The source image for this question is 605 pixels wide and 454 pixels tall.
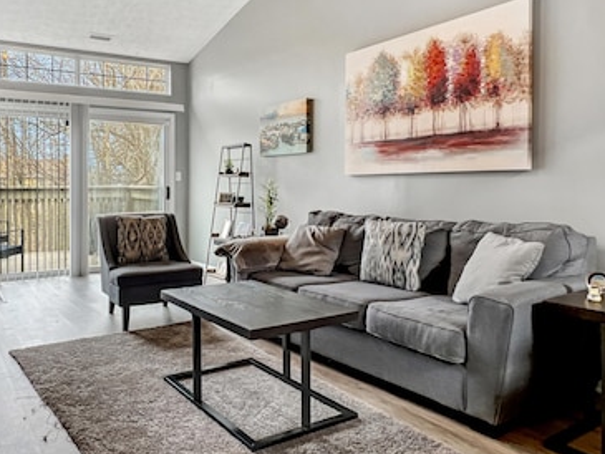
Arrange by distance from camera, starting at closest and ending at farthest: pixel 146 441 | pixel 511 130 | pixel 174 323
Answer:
pixel 146 441
pixel 511 130
pixel 174 323

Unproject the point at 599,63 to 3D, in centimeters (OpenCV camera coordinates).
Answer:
(156, -88, 312)

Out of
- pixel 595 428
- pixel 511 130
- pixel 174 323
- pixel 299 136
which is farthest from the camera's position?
pixel 299 136

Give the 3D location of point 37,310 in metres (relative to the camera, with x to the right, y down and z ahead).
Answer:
(-2.31, 0.73, 4.54)

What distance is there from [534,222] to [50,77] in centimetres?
529

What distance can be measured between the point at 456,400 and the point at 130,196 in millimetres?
5099

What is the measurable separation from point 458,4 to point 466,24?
19cm

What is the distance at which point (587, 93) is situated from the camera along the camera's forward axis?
3.17m

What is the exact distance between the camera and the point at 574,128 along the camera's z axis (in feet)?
10.7

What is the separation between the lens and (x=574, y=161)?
3.26 m

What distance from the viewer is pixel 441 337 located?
8.88 ft

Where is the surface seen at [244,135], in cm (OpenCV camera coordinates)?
(-65, -101, 591)

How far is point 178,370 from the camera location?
3.21 m

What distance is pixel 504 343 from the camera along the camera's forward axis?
253 centimetres

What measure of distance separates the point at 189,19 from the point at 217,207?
2.17 metres

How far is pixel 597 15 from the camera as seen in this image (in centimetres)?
309

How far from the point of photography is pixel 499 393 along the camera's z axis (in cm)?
255

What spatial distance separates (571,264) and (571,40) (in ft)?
4.06

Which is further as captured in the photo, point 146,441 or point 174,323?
point 174,323

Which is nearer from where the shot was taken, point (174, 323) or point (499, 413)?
point (499, 413)

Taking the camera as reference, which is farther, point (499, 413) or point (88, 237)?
point (88, 237)

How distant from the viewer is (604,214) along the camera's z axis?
10.4 ft

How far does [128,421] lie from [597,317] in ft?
6.70
